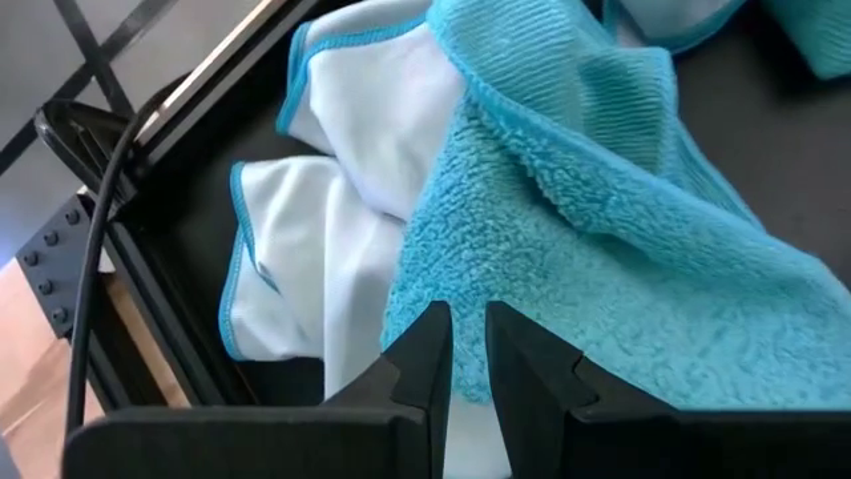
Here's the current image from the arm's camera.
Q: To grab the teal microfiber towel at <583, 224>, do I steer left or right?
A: right
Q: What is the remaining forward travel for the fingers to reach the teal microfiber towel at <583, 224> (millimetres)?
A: 32 millimetres
